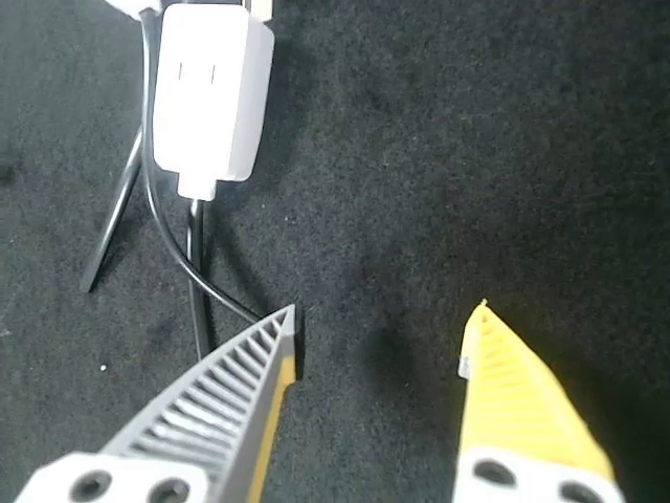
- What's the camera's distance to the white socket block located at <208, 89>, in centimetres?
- 14.1 cm
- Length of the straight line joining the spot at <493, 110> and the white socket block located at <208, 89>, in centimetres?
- 8.1 cm
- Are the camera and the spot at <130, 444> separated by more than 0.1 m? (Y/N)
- N
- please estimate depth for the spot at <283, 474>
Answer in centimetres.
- 14.7 cm
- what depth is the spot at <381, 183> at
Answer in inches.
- 5.6 in
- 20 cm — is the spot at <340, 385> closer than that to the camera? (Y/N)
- Y
